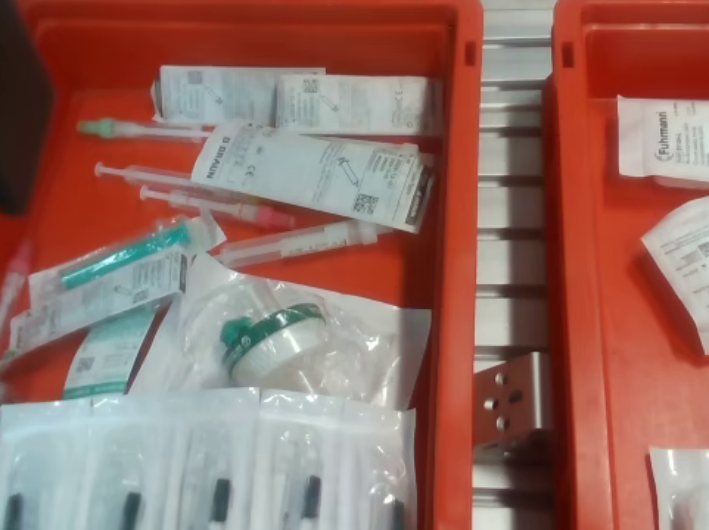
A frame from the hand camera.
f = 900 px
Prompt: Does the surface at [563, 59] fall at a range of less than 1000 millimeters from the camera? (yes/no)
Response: yes

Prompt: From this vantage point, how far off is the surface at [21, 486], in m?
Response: 0.406 meters

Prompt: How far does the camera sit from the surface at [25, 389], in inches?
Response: 19.8 inches

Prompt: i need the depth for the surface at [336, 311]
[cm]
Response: 49.0 centimeters

